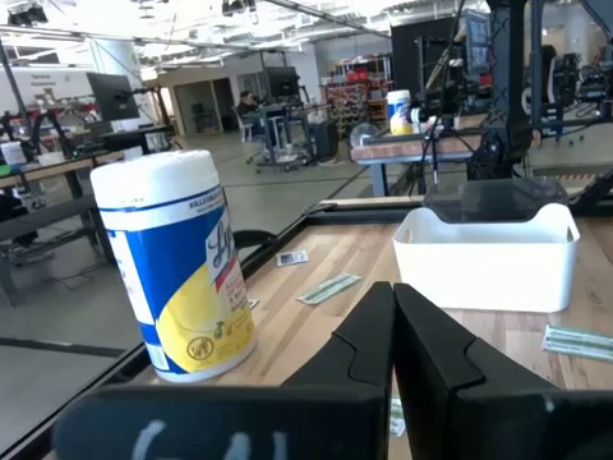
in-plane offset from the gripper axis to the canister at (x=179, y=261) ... Left: 17 centimeters, down: 9 centimeters.
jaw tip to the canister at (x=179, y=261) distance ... 30 centimeters.
